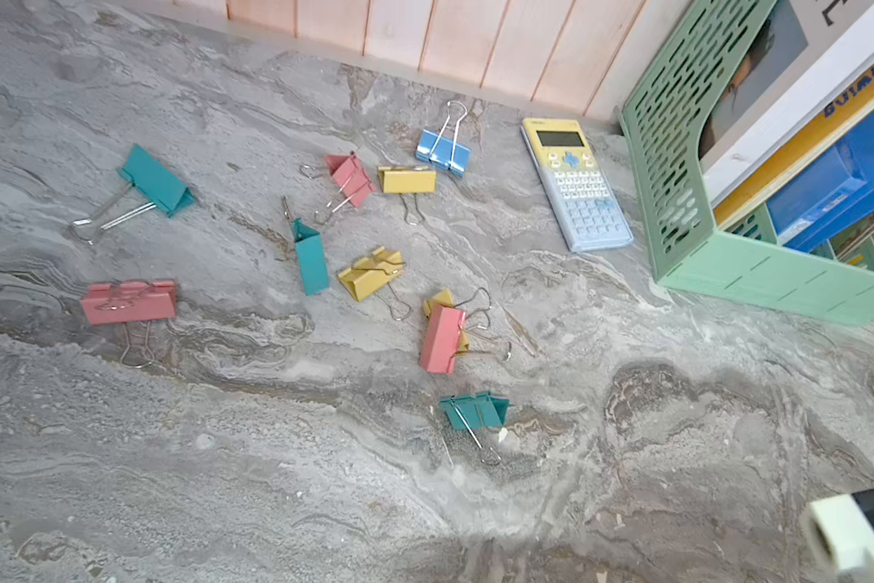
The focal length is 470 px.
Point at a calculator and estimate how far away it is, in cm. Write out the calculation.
Location: (592, 221)
Edge pixels: (548, 119), (604, 248)
Apparent size = sqrt((604 - 548)^2 + (248 - 119)^2) = 141 px
Actual size ≈ 16.0 cm
Depth = focal length * actual size / apparent size = 470 * 16.0 / 141 = 53.3 cm
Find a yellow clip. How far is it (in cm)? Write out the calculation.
Location: (377, 268)
Edge pixels: (348, 288), (401, 252)
Apparent size = sqrt((401 - 348)^2 + (288 - 252)^2) = 64 px
Actual size ≈ 5.4 cm
Depth = focal length * actual size / apparent size = 470 * 5.4 / 64 = 39.7 cm
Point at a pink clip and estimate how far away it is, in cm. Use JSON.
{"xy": [134, 300], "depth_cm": 31.7}
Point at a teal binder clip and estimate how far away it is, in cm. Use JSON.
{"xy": [167, 195], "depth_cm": 36.3}
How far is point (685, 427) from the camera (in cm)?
45.1
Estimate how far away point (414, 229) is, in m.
0.44
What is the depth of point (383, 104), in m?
0.48
